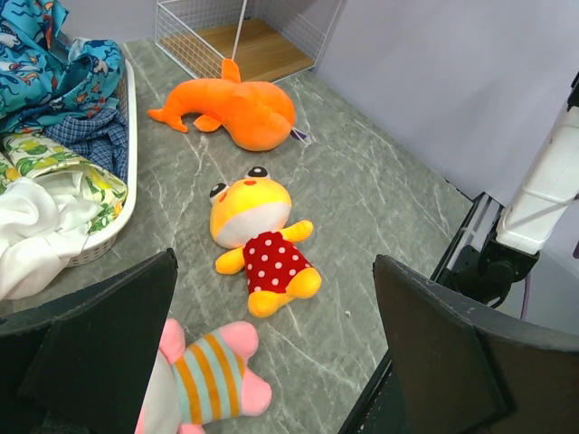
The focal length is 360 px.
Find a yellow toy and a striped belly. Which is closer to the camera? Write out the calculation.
Yellow toy: at (250, 210), depth: about 44.7 cm
Striped belly: at (208, 371), depth: about 33.8 cm
Depths: 33.8 < 44.7
Closer to the camera: striped belly
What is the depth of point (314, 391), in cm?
42.6
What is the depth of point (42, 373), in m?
0.070
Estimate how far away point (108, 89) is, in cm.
44.6
